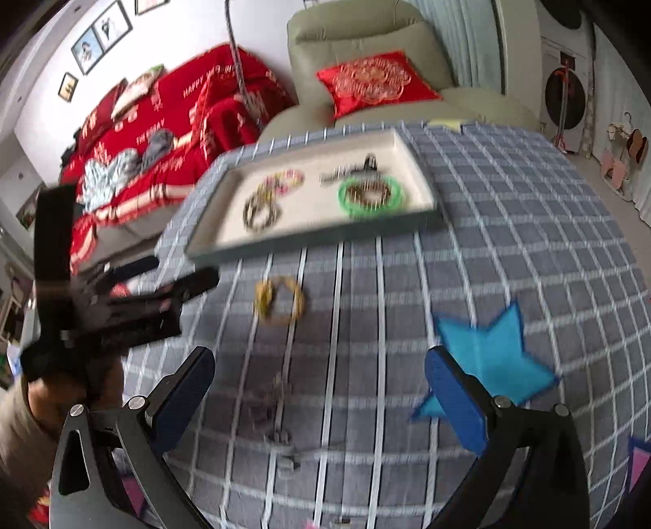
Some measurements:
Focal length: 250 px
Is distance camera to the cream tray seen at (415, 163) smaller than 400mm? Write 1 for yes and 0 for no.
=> 1
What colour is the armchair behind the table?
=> Pale green
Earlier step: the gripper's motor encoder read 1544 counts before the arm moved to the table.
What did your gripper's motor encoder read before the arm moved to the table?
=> It read 1544 counts.
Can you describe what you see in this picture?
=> Black gripper jaws reach over a table with a grey checked cloth holding a tray of bracelets and a blue star, with a red-covered sofa and an armchair behind it.
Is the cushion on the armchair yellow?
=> No, it's red
